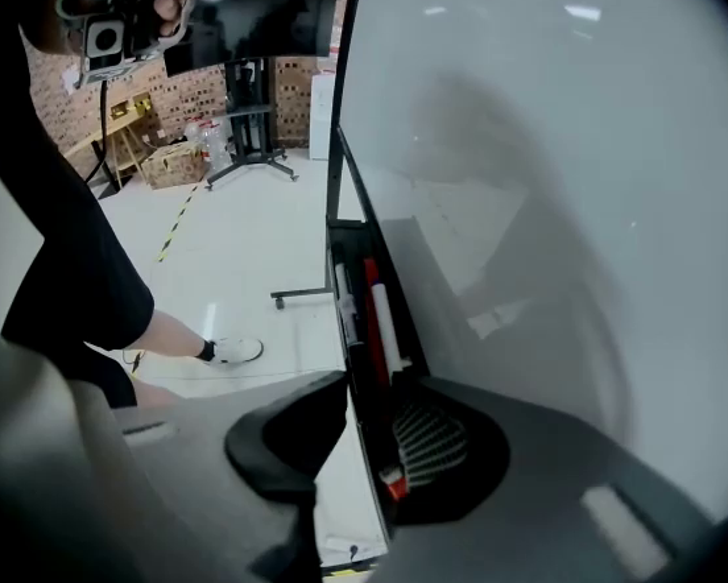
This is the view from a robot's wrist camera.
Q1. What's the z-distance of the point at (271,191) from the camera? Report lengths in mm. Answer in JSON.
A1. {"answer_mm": 1455}

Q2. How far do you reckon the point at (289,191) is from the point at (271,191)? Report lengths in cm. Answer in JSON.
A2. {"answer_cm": 15.6}

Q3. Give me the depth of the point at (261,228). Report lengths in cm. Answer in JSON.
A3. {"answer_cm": 124.7}

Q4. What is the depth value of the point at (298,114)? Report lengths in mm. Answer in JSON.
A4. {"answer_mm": 1586}

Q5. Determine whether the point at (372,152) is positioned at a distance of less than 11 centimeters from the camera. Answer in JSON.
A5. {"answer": false}

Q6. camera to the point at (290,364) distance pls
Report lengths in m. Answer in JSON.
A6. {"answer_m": 0.882}

